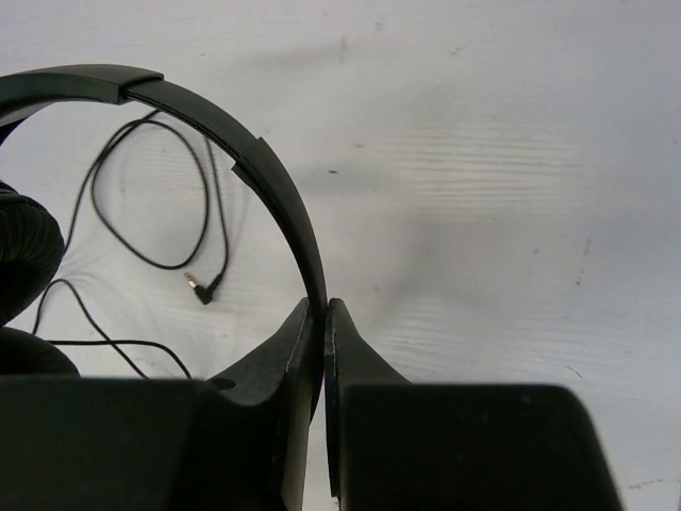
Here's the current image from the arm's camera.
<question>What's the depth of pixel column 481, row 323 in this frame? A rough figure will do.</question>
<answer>approx. 23 cm</answer>
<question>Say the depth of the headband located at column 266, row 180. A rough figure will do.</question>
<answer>approx. 11 cm</answer>
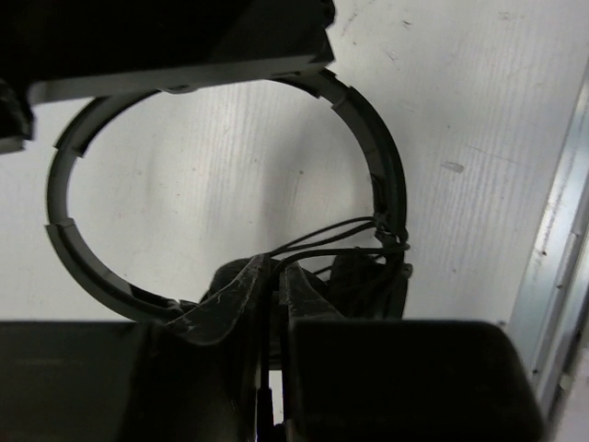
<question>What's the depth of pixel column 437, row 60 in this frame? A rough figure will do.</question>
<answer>approx. 23 cm</answer>
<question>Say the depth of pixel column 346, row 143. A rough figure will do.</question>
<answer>approx. 25 cm</answer>
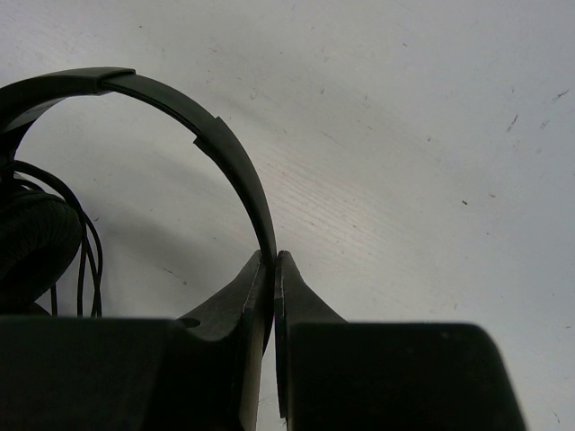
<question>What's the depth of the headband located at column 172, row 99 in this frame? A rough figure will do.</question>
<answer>approx. 11 cm</answer>
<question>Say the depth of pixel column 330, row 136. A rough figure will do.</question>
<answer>approx. 24 cm</answer>
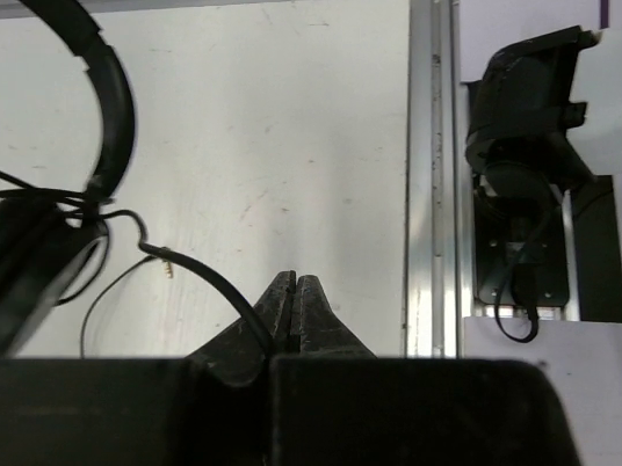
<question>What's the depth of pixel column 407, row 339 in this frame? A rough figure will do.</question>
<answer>approx. 36 cm</answer>
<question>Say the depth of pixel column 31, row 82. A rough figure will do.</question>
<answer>approx. 50 cm</answer>
